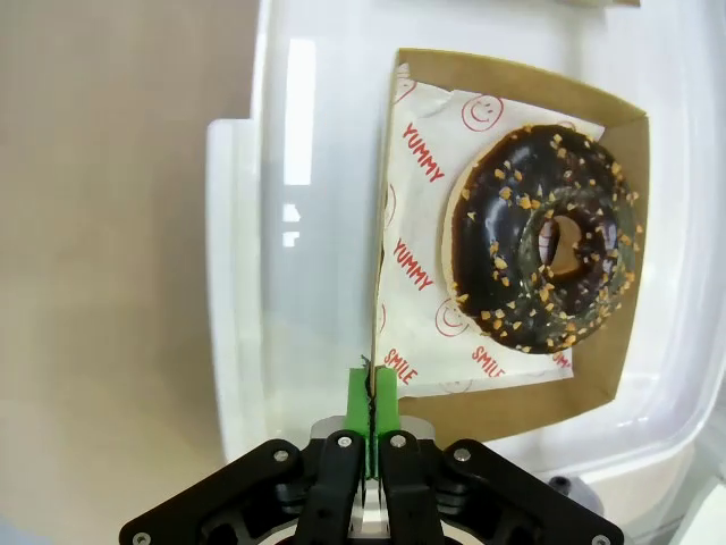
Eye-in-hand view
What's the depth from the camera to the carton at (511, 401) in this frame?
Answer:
Close to 0.187 m.
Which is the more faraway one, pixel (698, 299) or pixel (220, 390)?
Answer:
Pixel (698, 299), it's more distant.
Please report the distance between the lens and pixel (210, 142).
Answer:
Around 0.137 m.
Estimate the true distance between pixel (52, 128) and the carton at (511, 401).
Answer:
Straight line: 0.264 m.
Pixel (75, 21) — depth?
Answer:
I'd say 0.138 m.
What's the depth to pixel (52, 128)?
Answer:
0.150 m, roughly.
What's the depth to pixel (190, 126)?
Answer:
The camera is 0.161 m from pixel (190, 126).
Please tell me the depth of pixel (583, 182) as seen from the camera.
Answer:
Close to 0.139 m.
